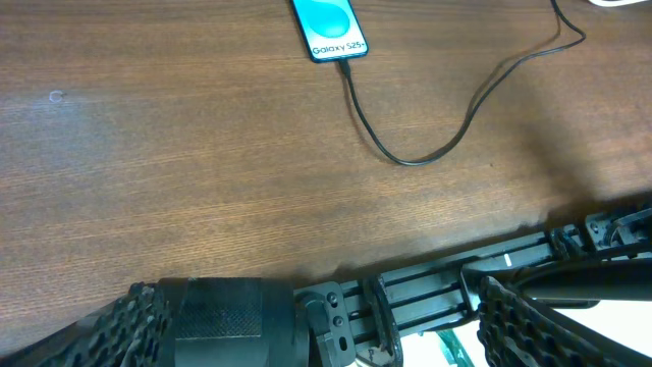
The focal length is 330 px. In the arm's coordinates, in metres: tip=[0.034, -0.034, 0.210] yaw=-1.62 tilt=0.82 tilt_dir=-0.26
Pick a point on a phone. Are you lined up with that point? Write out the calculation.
Phone: at (333, 37)
Where the gripper would land if it went straight down: (268, 299)
Gap right in the image ≈ 0.056 m
Gap up in the image ≈ 0.303 m
Image right, in the arm's axes = (cos(yaw), sin(yaw)) = (cos(-1.62), sin(-1.62)) = (-0.049, -0.999)
Image up, in the arm's axes = (-sin(yaw), cos(yaw)) = (0.999, -0.049)
Move = gap right × image right + gap up × image up = 0.056 × (-0.049, -0.999) + 0.303 × (0.999, -0.049) = (0.300, -0.071) m
Goal = tip + move = (0.034, -0.034) + (0.300, -0.071) = (0.334, -0.105) m
Length of the move = √(0.300² + (-0.071)²) = 0.308 m
Lined up (within 0.02 m)? 0.308 ≥ 0.02, so no
